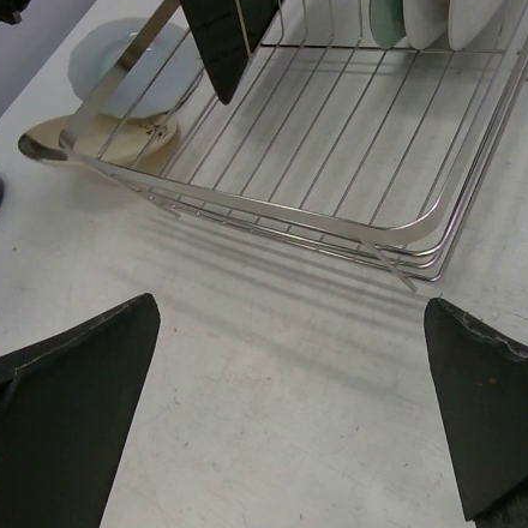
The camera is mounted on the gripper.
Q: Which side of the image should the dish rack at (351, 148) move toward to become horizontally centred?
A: Left.
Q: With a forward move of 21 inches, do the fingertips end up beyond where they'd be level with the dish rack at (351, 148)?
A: Yes.
